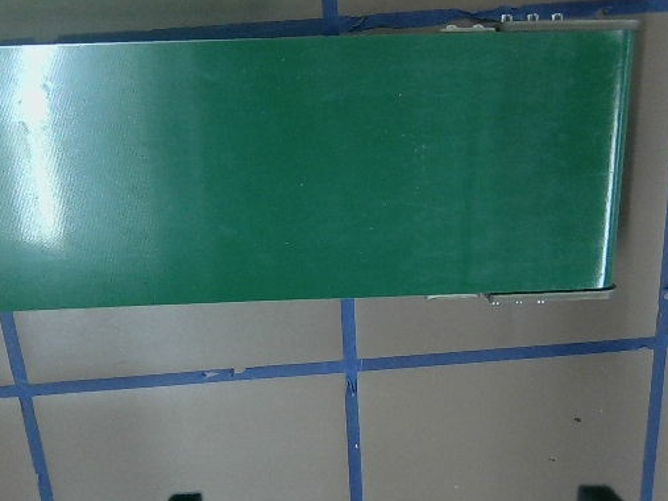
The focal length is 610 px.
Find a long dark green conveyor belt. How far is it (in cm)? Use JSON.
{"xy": [405, 164], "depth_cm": 35.4}
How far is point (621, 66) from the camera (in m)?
0.34
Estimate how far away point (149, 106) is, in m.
0.34
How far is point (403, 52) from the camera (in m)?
0.34
